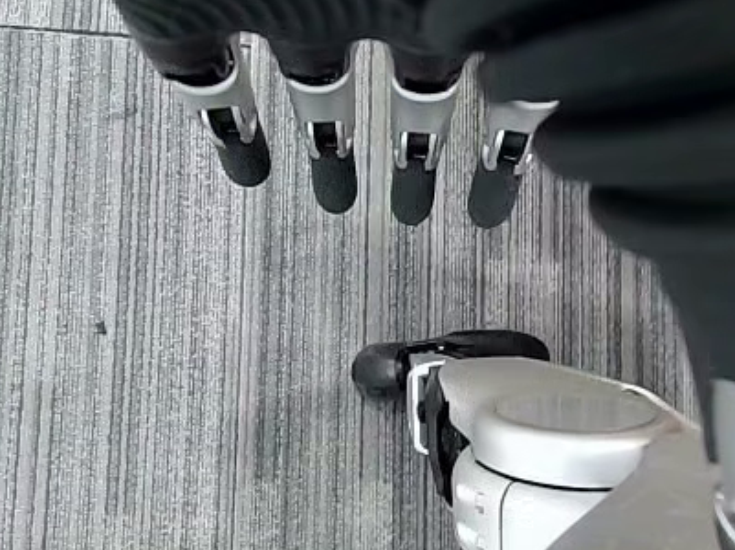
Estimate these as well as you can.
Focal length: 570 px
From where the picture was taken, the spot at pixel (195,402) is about 0.51 m away.
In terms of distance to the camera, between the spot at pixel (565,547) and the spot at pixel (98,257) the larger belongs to the spot at pixel (98,257).
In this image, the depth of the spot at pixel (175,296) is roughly 0.53 m.
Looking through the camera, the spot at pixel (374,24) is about 0.08 m away.
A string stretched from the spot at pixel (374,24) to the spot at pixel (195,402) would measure 0.49 m.
